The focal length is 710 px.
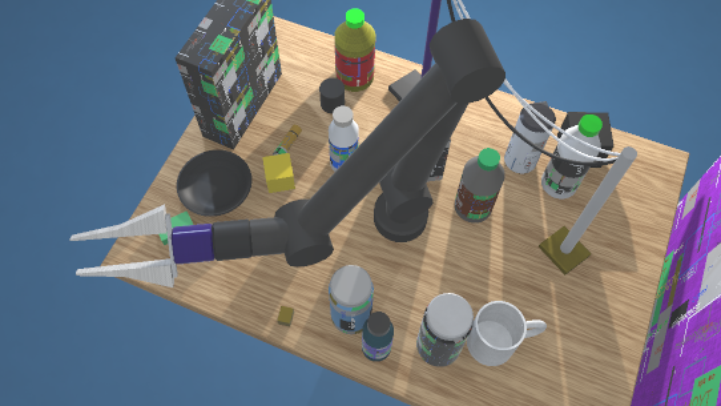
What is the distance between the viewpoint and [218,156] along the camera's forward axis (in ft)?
3.822

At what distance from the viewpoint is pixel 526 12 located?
2.141 m

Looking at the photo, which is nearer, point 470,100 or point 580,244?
point 470,100

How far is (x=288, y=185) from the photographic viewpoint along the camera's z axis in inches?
45.02

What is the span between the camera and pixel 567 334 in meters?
1.055

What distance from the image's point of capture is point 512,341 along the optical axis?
3.419 feet

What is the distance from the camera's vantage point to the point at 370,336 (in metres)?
0.952

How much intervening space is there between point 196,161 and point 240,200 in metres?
0.103

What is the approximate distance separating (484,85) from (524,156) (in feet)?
1.161

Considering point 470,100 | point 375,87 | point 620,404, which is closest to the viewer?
point 470,100

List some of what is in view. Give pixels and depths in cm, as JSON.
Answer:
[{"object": "box", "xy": [232, 61], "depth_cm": 104.8}, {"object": "bottle", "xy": [377, 337], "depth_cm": 94.8}, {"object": "jar", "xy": [444, 329], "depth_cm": 90.7}]

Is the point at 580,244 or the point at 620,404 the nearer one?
the point at 620,404

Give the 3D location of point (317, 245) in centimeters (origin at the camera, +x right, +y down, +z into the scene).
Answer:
(-5.6, 5.5, 92.3)

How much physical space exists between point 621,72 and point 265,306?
141.8 centimetres

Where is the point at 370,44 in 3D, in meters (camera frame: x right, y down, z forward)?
(0.016, -0.257, 1.151)

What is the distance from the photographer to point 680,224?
1.278 meters

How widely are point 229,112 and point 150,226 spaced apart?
0.272 meters

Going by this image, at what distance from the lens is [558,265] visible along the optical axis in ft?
3.592
